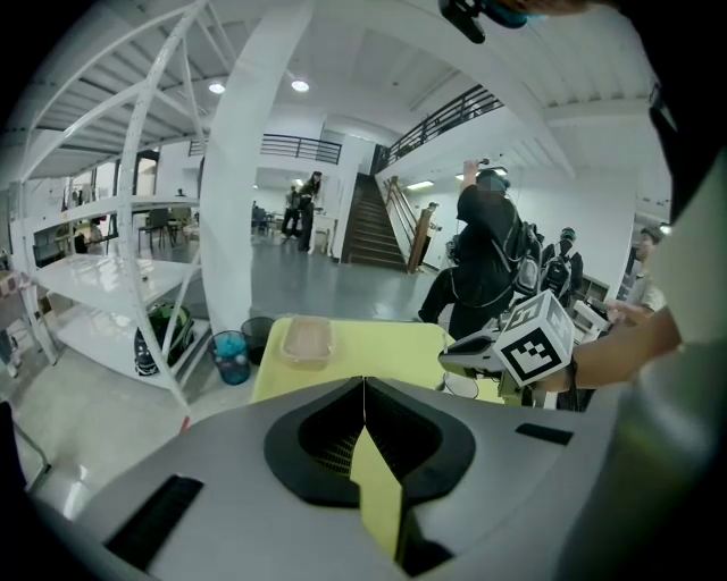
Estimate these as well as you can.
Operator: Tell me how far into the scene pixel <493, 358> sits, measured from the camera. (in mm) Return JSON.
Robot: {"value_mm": 187}
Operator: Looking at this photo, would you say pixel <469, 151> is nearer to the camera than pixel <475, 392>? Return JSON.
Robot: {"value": false}
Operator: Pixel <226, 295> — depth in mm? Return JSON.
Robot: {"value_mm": 886}
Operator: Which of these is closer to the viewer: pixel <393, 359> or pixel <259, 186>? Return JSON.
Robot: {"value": "pixel <393, 359>"}
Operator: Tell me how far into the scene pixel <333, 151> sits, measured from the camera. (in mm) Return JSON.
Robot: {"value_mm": 5249}
